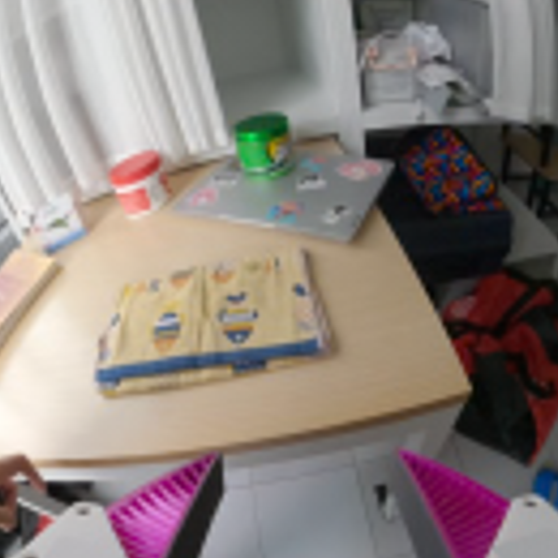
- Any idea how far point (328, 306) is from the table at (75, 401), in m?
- 0.31 meters
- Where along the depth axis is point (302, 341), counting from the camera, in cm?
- 36 centimeters
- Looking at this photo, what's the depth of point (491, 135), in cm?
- 162 centimeters
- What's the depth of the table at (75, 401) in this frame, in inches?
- 14 inches
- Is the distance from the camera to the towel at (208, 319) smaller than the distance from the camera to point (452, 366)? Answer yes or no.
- no
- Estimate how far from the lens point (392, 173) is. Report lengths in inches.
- 41 inches
